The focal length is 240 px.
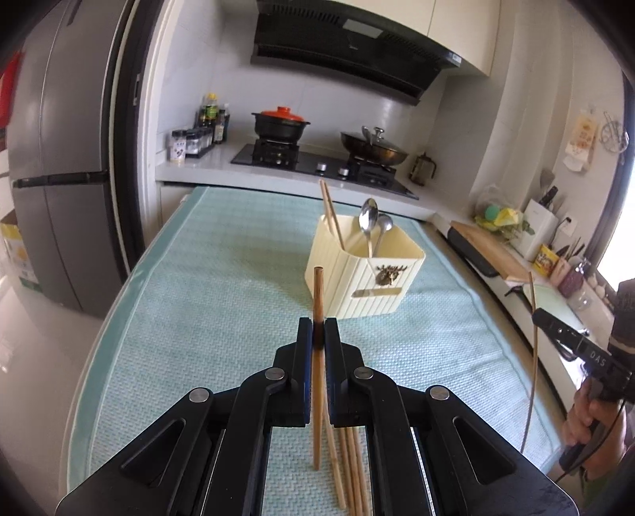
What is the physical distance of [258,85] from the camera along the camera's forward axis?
0.972 metres

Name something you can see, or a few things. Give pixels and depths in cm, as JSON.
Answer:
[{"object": "teal mat", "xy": [206, 286], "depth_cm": 37.5}, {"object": "loose chopsticks", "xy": [349, 468], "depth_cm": 19.8}]

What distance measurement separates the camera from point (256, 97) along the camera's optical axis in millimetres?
1008

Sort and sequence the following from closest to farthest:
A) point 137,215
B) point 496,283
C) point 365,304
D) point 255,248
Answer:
point 365,304 < point 255,248 < point 496,283 < point 137,215

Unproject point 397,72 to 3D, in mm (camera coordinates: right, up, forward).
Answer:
(398, 918, 870)

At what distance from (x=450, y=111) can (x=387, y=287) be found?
4.103ft

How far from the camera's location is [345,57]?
0.823 metres

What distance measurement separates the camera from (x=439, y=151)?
1.131m

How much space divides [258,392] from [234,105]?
51.99 inches

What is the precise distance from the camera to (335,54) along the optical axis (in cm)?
81.4

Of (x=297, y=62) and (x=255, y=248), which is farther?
(x=297, y=62)

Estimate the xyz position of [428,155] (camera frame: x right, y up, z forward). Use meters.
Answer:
(0.662, 0.627, 1.226)

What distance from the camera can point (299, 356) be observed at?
85mm

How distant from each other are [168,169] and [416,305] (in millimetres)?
803

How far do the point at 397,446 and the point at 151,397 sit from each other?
291mm

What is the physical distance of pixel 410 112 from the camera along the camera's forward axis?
1.131 metres

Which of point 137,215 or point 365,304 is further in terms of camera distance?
point 137,215

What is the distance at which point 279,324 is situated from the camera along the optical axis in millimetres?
354
